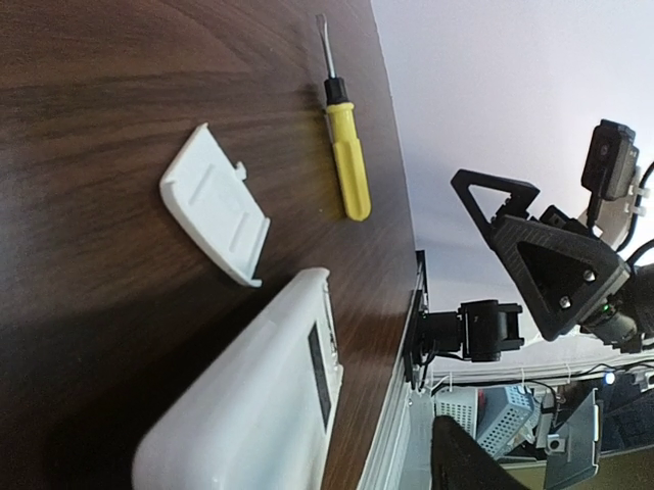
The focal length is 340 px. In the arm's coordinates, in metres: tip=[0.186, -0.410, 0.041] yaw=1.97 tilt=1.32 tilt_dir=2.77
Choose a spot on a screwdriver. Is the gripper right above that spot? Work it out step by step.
Screwdriver: pixel (348, 153)
Going straight down, the gripper lands at: (318, 431)
Offset right in the image ≈ 0.075 m
Offset up in the image ≈ 0.155 m
Image right, in the arm's axes = (cos(yaw), sin(yaw)) = (cos(1.97), sin(1.97)) = (-0.389, 0.921)
Image up, in the arm's axes = (-sin(yaw), cos(yaw)) = (-0.921, -0.389)
Move = offset right · image right + offset up · image up = 0.075 · (-0.389, 0.921) + 0.155 · (-0.921, -0.389) = (-0.172, 0.009) m
New position = tip + move = (0.186, -0.410) + (-0.172, 0.009) = (0.014, -0.401) m
Distance to move = √((-0.172)² + 0.009²) = 0.172 m
Lined up (within 0.02 m)? 0.172 ≥ 0.02, so no
